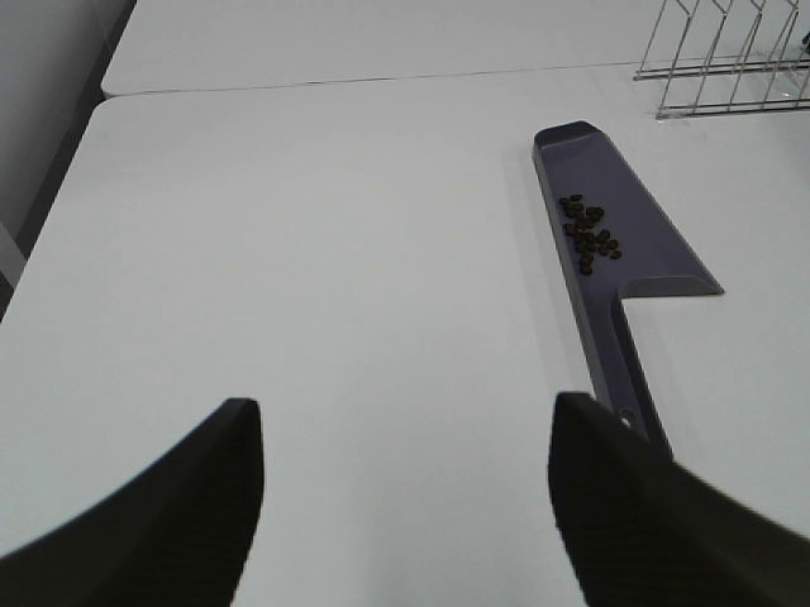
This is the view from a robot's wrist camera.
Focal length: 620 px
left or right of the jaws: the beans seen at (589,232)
Hmm, right.
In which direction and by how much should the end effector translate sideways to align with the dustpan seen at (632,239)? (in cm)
Roughly 16.5 cm to the right.
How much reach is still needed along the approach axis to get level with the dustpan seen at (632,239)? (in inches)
Still 12.4 in.
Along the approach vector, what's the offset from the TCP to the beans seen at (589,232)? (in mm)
Roughly 320 mm.
